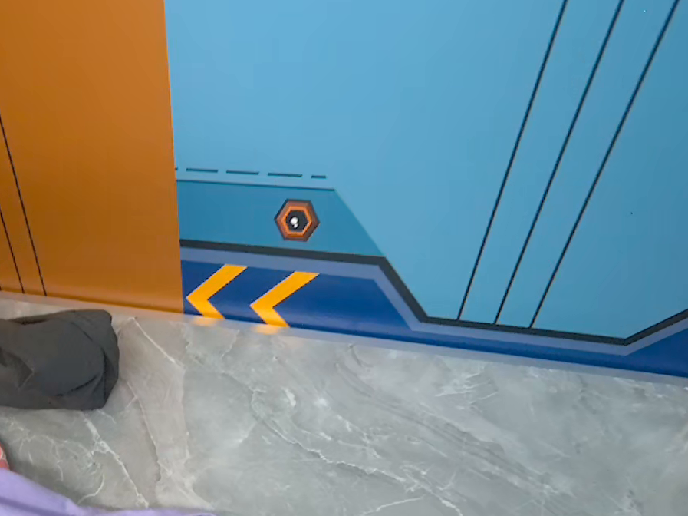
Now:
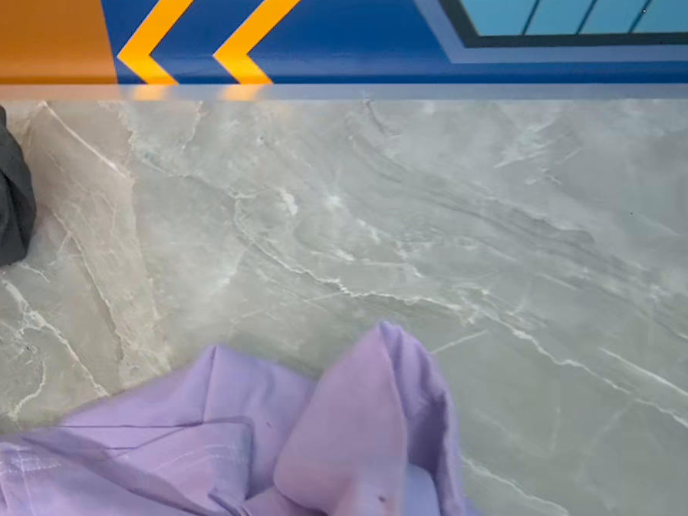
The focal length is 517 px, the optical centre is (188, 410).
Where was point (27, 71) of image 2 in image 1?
[125, 298]
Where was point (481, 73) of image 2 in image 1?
[431, 338]
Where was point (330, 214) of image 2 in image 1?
[318, 409]
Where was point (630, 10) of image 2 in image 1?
[527, 313]
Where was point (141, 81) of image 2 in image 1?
[199, 313]
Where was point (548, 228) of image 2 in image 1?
[471, 438]
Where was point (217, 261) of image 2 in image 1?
[235, 427]
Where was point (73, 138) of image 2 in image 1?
[148, 340]
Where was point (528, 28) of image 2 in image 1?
[460, 315]
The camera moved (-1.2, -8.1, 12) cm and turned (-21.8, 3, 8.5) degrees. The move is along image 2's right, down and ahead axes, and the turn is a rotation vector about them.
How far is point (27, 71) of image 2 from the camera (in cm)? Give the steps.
Match in image 1: (125, 298)
Lens distortion: small, but non-square pixels can throw off triangulation
Depth ≈ 46.6 cm
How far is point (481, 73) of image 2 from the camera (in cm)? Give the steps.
Match in image 1: (431, 338)
Lens distortion: small, but non-square pixels can throw off triangulation
Depth ≈ 41.3 cm
